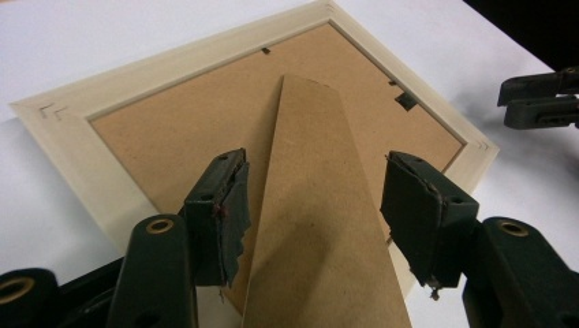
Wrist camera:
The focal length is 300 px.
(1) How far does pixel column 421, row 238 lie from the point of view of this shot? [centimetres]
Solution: 8.2 centimetres
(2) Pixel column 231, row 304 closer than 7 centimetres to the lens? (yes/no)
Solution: no
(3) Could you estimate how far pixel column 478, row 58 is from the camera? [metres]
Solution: 0.342 metres
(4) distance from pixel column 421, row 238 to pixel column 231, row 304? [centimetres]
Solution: 8.4 centimetres
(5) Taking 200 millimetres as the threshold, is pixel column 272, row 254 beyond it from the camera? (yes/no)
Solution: no
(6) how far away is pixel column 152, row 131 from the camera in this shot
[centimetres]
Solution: 16.7 centimetres
